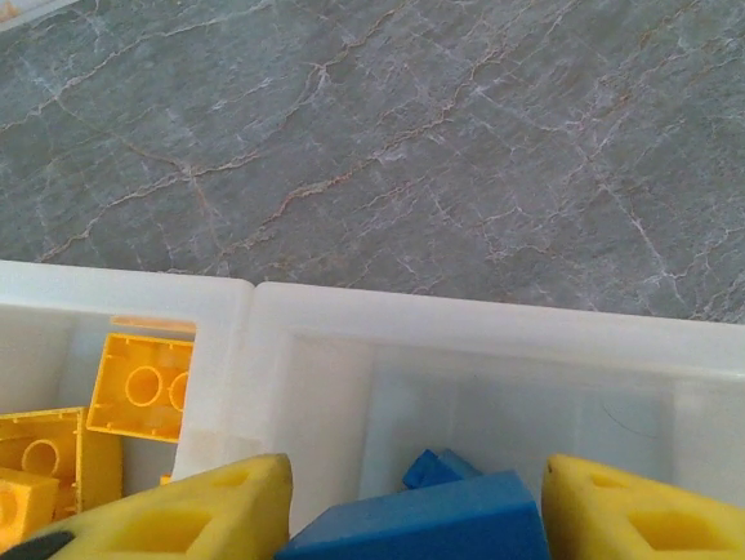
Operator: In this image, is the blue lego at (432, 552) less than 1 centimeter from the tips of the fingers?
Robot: Nope
